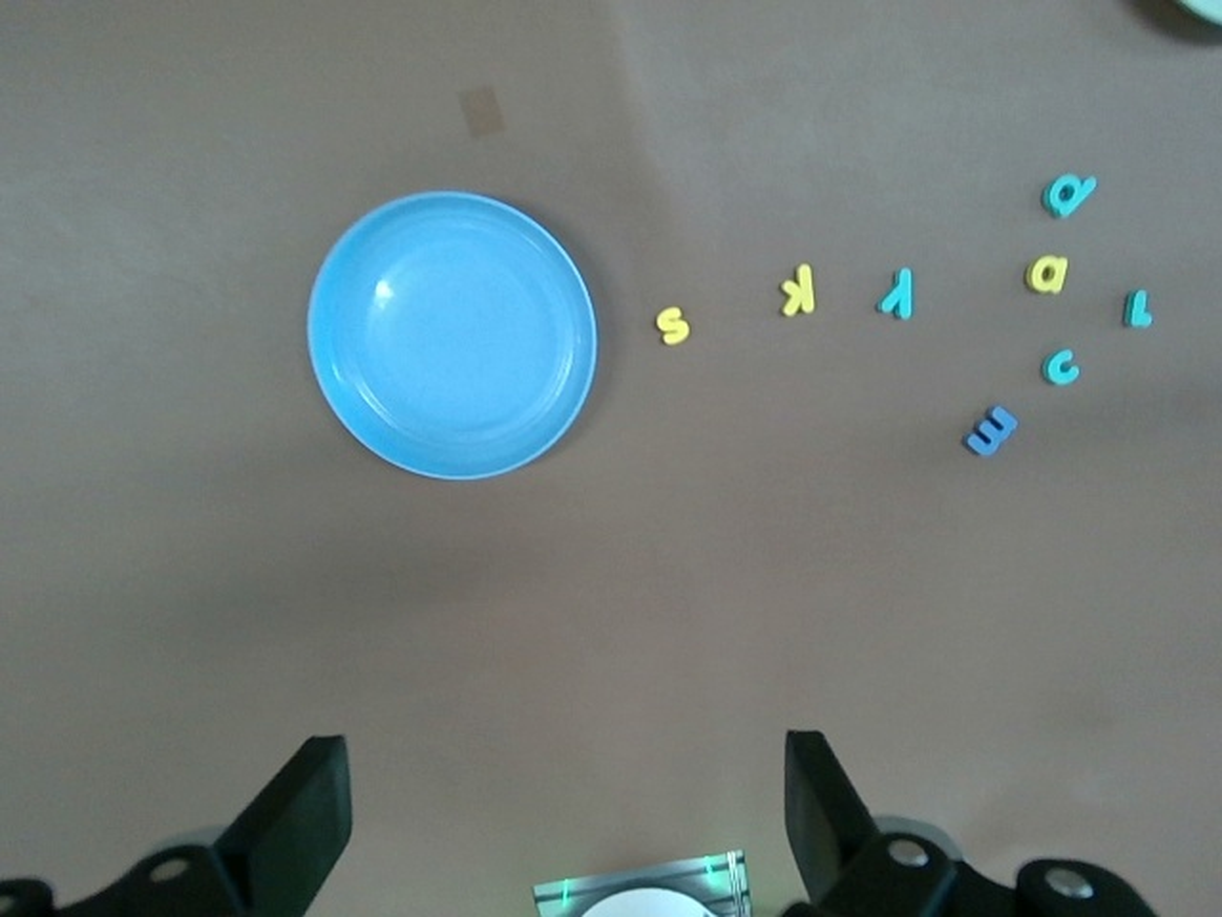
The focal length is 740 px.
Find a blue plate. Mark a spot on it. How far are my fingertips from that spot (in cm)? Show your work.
Where the fingertips would meet: pixel (570, 746), depth ≈ 16.4 cm
Blue plate: pixel (451, 314), depth ≈ 52.6 cm
Ahead = object depth - fingertip depth = 52.6 - 16.4 = 36.2 cm
Right of the fingertips ≈ -10.7 cm
Down from the fingertips ≈ -17.1 cm
Straight-line distance = √(ahead² + right² + down²) = √(36.2² + (-10.7)² + (-17.1)²) = 41.4 cm
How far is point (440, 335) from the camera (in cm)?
52.9
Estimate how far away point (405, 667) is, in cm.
60.1
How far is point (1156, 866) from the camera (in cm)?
69.2
